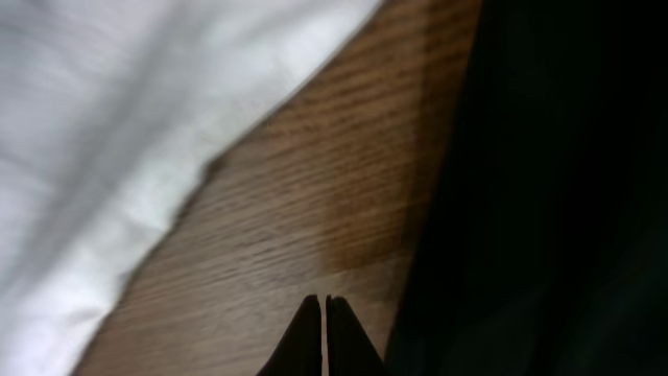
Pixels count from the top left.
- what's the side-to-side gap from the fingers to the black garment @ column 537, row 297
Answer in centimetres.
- Right by 6.0 cm
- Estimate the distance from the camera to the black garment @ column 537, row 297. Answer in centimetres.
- 9.8 cm
